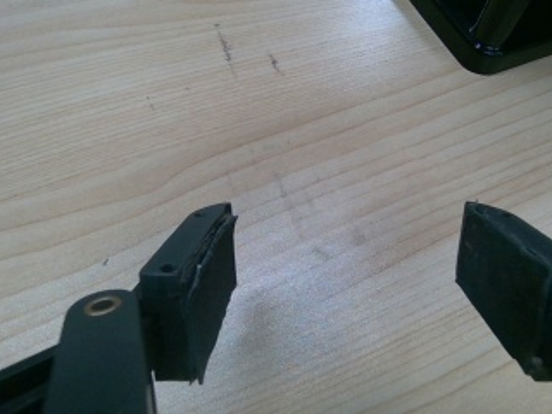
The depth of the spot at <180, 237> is 8.3 centimetres.
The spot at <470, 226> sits 9.1 centimetres from the camera.
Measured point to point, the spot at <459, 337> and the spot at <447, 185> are 6.2 centimetres apart.
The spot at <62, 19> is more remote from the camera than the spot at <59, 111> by 2.8 centimetres.
